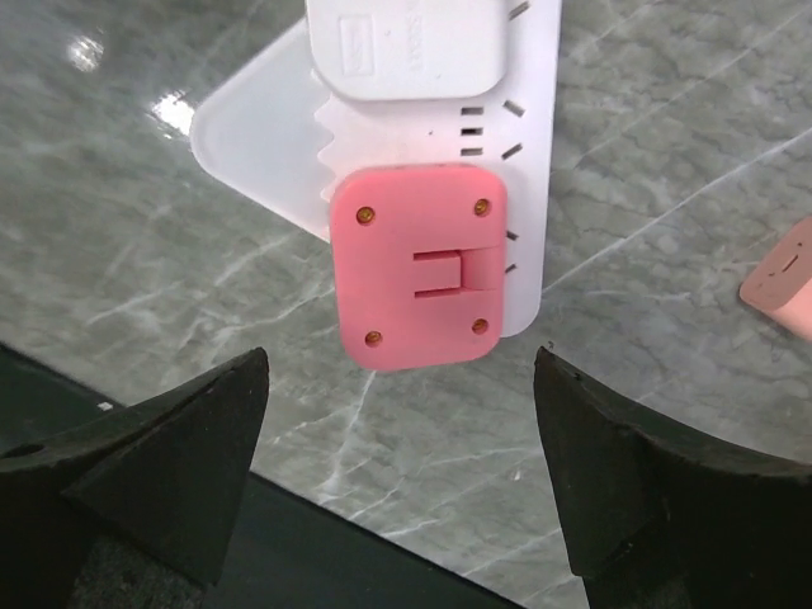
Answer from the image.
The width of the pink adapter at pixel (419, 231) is 5 centimeters.
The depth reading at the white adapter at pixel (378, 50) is 13 centimeters.
